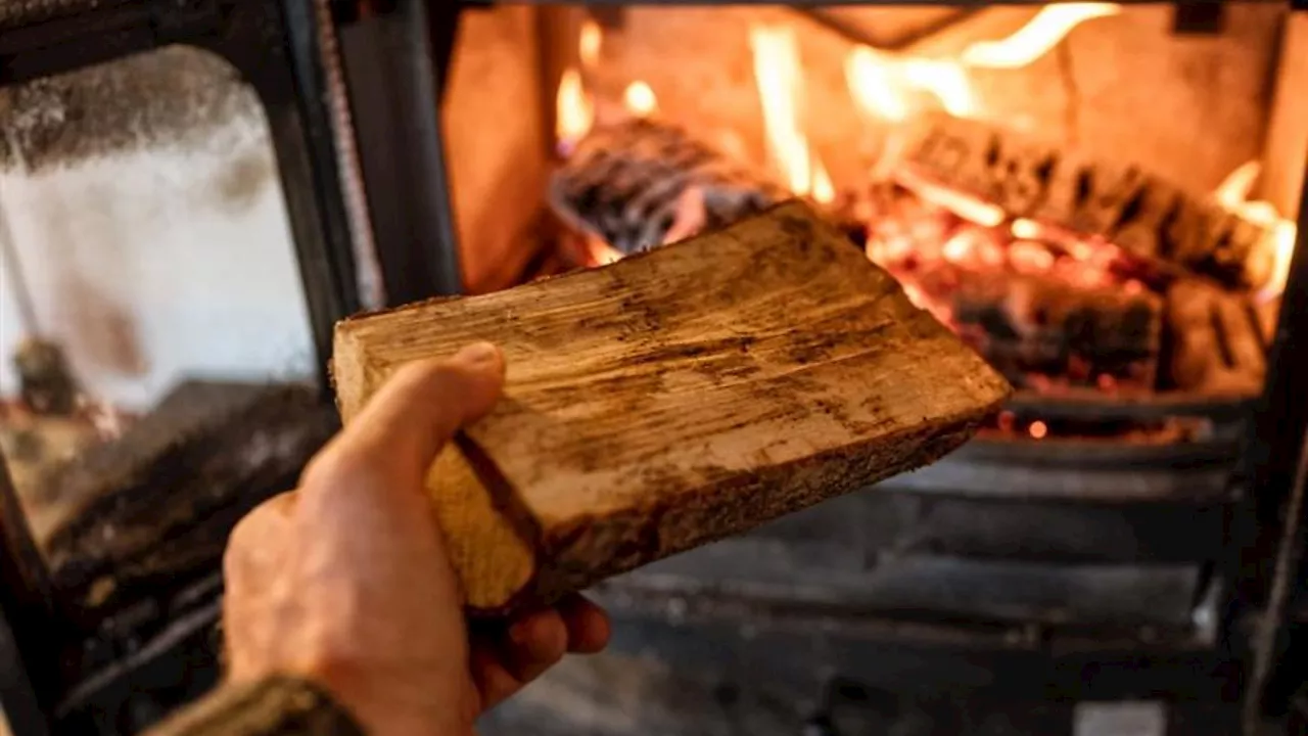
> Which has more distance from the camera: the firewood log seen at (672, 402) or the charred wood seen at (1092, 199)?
The charred wood.
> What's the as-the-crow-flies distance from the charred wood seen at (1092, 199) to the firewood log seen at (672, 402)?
About 0.452 metres.
